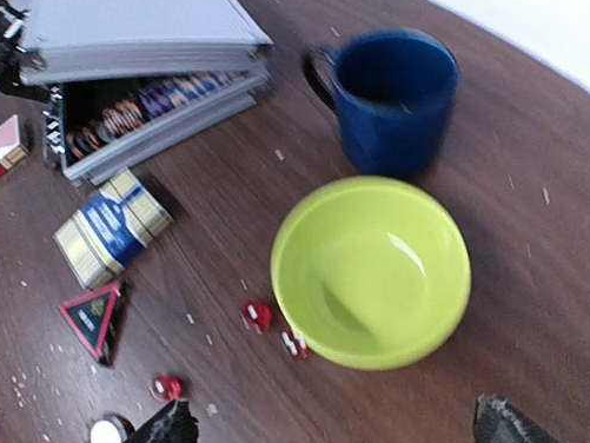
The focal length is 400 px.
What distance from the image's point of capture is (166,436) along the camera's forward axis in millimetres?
79

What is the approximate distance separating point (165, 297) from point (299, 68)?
254 millimetres

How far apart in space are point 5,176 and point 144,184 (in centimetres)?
21.4

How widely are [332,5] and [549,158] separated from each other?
0.310 meters

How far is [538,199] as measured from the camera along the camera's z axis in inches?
10.99

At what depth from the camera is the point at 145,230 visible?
299 millimetres

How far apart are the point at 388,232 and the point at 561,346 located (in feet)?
0.492

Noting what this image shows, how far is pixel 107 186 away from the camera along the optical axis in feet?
1.053

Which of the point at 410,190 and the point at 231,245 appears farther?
the point at 231,245

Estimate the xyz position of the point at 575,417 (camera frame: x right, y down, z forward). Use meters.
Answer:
(0.184, 0.135, 0.199)

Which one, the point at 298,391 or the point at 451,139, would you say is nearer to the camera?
the point at 298,391

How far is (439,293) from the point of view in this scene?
0.762 ft

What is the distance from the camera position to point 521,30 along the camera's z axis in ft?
1.154

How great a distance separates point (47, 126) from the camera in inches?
15.10

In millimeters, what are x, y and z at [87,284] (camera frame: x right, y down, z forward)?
(-162, 49, 281)

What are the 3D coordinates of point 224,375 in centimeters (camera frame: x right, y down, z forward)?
(-4.9, 10.4, 25.6)

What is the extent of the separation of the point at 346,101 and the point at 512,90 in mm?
208

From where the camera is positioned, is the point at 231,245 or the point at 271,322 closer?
the point at 271,322

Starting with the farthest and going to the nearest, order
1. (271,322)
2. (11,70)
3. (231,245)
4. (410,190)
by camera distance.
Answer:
(11,70), (231,245), (271,322), (410,190)

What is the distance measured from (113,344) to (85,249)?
80 mm

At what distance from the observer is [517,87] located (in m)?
0.337

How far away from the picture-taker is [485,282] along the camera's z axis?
10.12 inches

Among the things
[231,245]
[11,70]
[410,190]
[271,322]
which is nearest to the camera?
[410,190]
